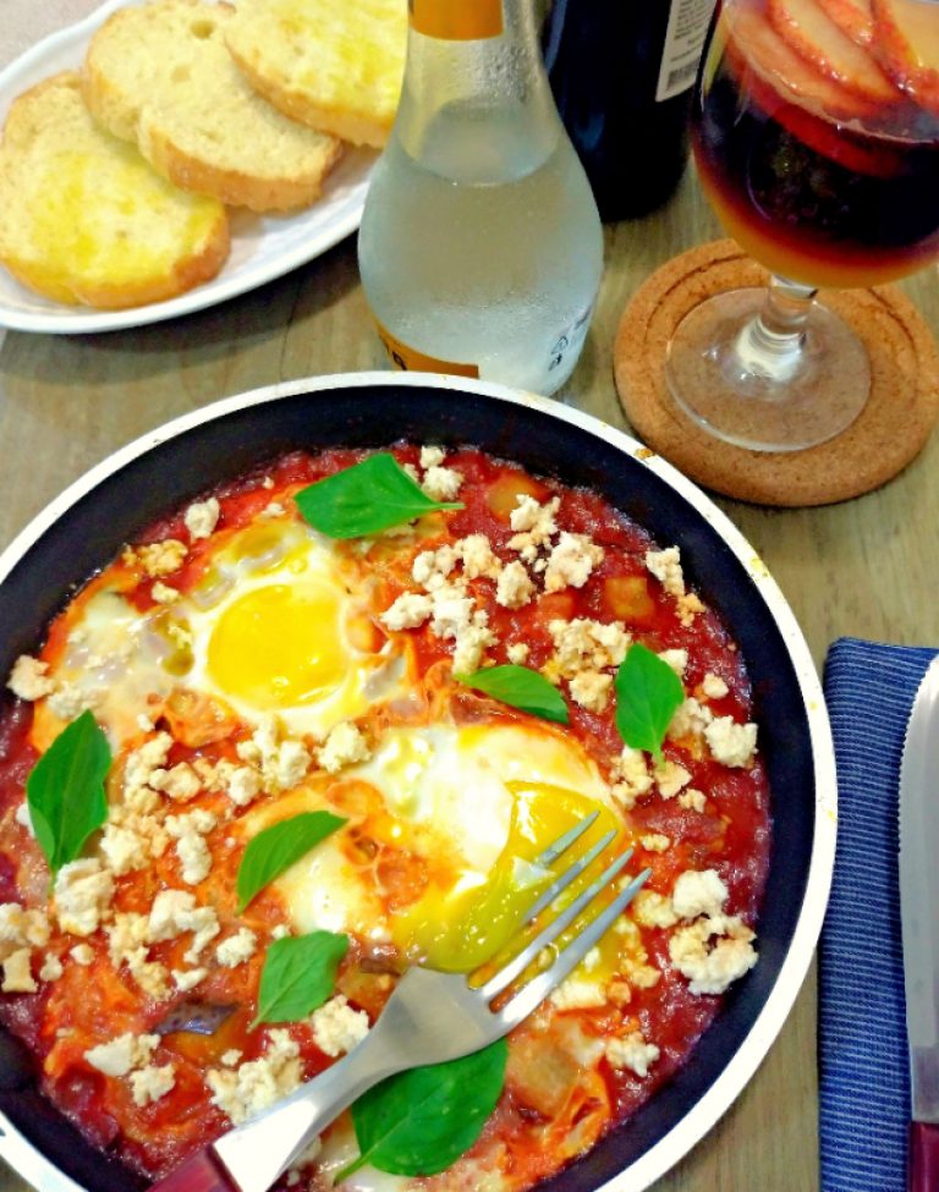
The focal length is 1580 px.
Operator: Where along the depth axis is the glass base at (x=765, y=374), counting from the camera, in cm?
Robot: Maybe 51.1 cm.
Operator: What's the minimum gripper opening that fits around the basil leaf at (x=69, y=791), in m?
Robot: I'd put it at 0.022 m.
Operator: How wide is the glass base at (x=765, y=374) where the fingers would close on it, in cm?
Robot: About 6.6 cm, judging by the image.
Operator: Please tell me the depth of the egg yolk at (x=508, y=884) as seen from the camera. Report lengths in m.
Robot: About 0.412 m.
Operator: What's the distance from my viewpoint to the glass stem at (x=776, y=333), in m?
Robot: Roughly 0.502 m from the viewpoint.
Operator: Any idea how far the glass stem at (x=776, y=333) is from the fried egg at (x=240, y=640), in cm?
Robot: Roughly 19.6 cm in a straight line.
